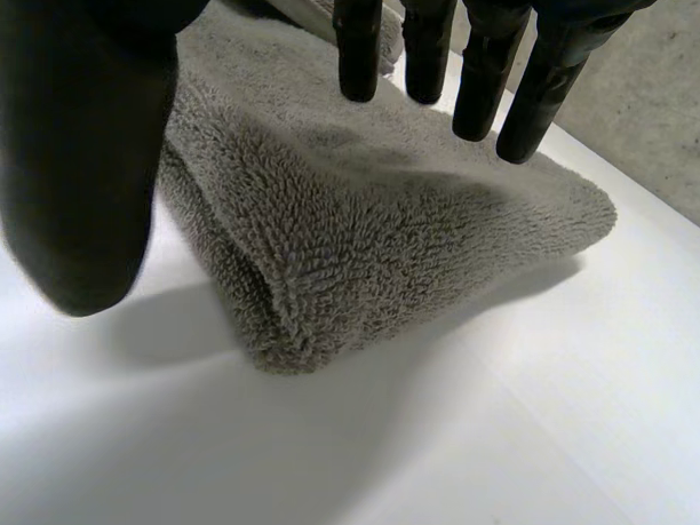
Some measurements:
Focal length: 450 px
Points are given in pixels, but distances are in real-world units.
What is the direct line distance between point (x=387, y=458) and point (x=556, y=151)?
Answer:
about 48.5 centimeters
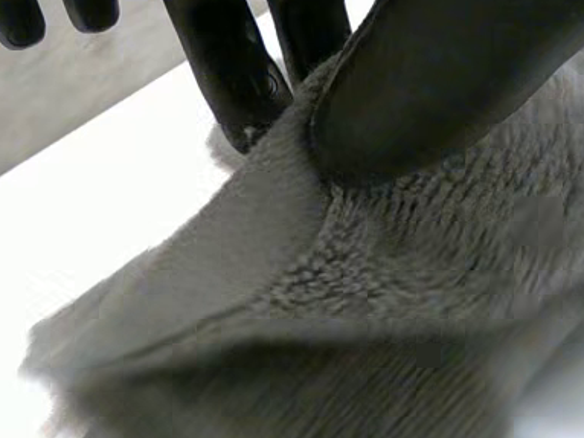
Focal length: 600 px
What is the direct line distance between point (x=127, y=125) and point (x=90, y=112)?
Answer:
about 11.9 centimeters
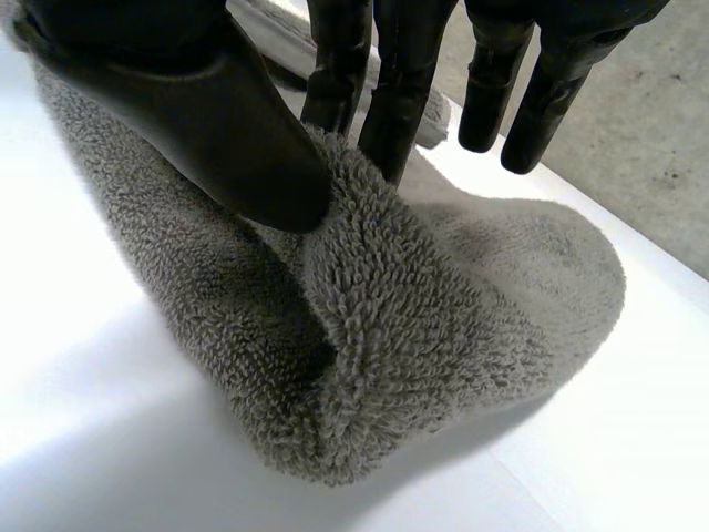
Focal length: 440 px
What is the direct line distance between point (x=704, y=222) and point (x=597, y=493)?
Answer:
about 51.9 centimeters
